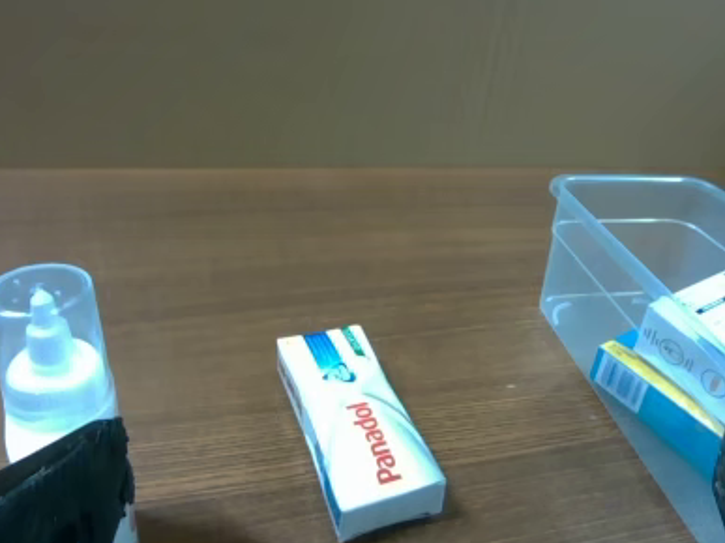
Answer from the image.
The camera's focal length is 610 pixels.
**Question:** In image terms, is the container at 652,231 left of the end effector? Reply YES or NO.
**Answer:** NO.

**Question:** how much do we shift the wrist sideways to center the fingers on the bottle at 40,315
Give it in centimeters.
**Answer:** 11.6 cm left.

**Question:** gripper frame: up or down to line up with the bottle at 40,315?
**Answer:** Down.

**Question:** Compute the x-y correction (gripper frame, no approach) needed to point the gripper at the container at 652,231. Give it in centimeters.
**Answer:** 16.3 cm right, 11.8 cm down.

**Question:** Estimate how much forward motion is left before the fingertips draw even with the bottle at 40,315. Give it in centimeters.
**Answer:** 8.2 cm.

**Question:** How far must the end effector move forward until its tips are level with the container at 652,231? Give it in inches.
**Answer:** 12.8 in.

